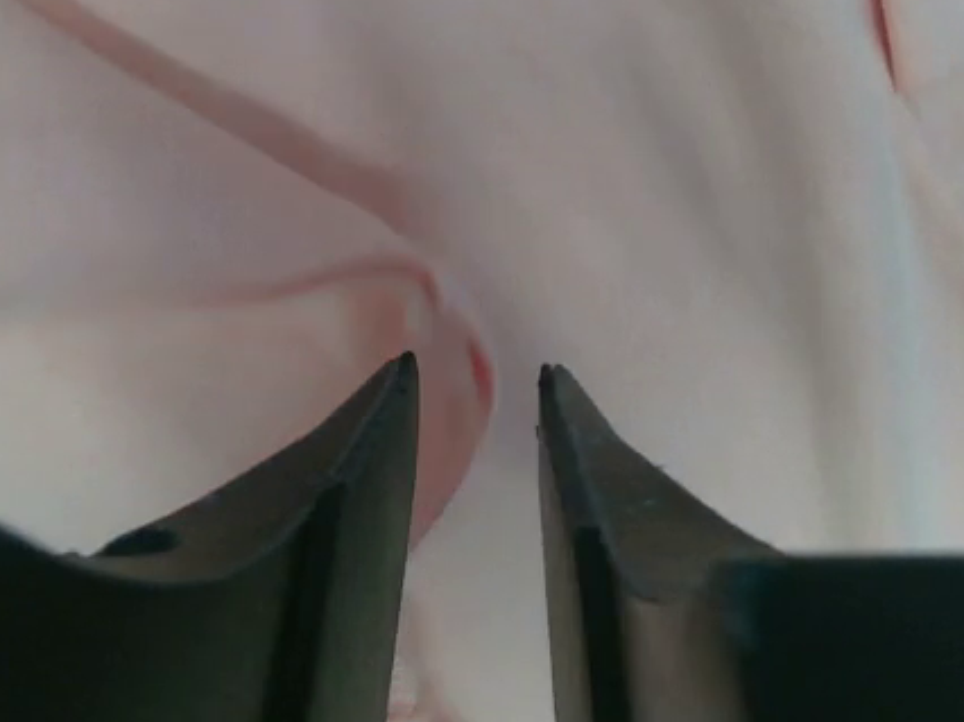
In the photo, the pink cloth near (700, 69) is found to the right of the gripper.
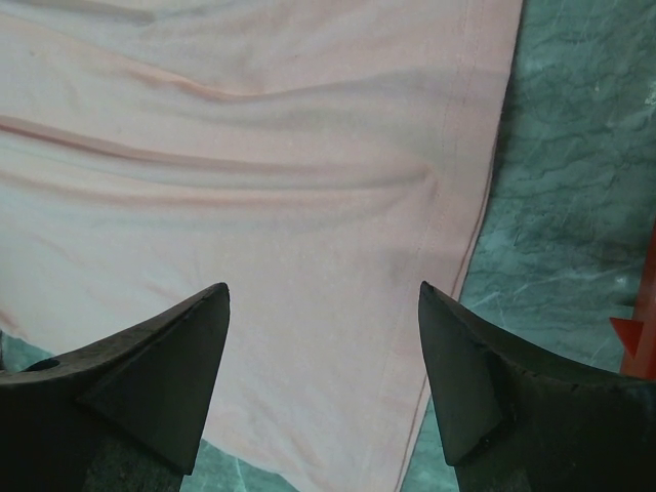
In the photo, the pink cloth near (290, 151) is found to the left of the gripper.
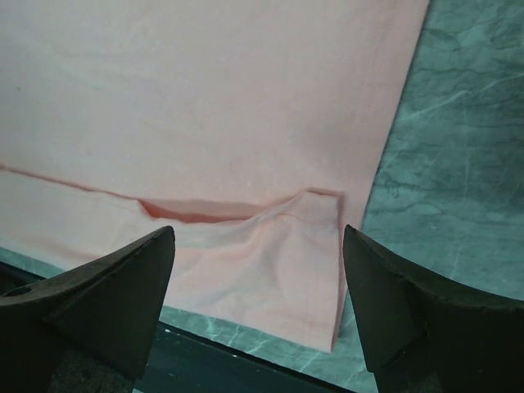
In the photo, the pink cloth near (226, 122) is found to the left of the gripper.
